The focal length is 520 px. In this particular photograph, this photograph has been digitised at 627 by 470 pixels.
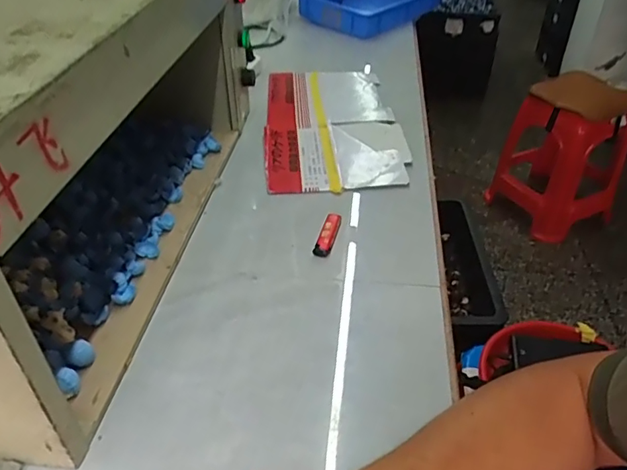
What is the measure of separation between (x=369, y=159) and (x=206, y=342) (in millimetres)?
380

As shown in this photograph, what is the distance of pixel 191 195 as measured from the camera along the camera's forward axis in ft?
2.32

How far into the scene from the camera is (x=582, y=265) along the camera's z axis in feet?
5.33

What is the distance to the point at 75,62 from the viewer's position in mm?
387

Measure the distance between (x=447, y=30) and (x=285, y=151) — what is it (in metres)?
1.68

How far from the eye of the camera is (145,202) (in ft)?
2.24

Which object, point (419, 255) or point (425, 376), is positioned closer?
point (425, 376)

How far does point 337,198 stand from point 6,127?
462 mm

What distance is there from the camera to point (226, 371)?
1.680 feet

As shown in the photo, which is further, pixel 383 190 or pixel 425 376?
pixel 383 190

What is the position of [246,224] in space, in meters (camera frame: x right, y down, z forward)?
(-0.087, -0.013, 0.687)

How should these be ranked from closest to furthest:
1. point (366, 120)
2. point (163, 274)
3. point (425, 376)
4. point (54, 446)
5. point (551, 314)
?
point (54, 446)
point (425, 376)
point (163, 274)
point (366, 120)
point (551, 314)

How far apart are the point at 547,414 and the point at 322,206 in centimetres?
39.7

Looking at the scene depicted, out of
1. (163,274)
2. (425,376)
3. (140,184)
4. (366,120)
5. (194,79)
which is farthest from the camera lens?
(366,120)

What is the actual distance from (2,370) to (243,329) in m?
0.24

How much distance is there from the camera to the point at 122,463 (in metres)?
0.44

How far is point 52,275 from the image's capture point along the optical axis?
0.57 meters

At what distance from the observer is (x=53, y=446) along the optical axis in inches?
16.44

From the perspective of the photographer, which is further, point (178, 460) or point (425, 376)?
point (425, 376)

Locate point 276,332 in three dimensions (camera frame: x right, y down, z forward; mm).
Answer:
(-38, 102, 545)

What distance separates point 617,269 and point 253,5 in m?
1.32

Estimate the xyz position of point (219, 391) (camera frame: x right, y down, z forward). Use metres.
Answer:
(-0.088, 0.147, 0.493)

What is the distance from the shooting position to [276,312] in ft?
1.85
